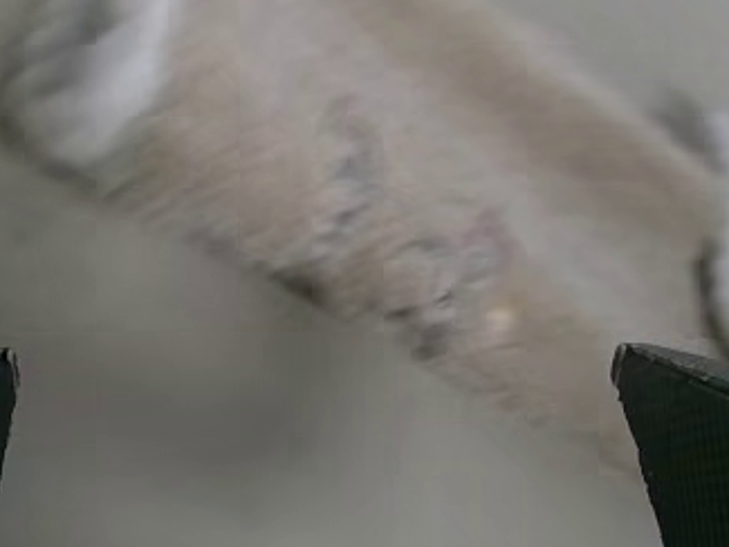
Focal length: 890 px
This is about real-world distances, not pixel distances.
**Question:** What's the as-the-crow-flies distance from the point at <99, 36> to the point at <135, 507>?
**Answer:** 64 millimetres.

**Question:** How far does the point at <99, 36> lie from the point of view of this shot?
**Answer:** 120 millimetres.

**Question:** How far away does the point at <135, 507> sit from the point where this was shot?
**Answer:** 97 millimetres.

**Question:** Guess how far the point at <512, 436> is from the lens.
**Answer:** 155 millimetres.

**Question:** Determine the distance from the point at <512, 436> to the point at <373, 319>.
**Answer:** 35 millimetres.

